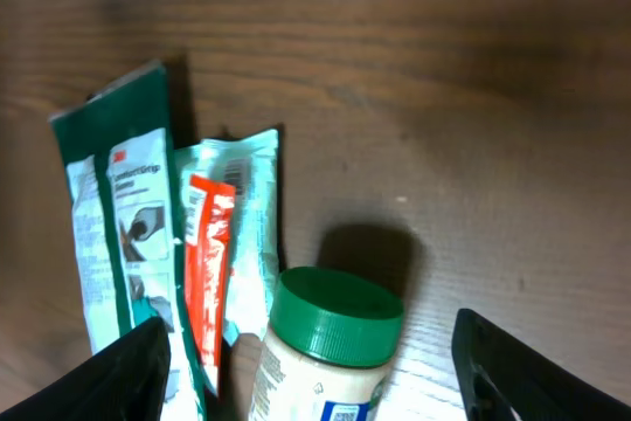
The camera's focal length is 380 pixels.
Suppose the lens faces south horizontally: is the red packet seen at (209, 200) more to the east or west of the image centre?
east
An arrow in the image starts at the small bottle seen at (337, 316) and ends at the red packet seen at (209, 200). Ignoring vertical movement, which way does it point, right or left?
left
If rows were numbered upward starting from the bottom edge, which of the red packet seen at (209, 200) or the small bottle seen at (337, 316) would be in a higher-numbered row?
the red packet
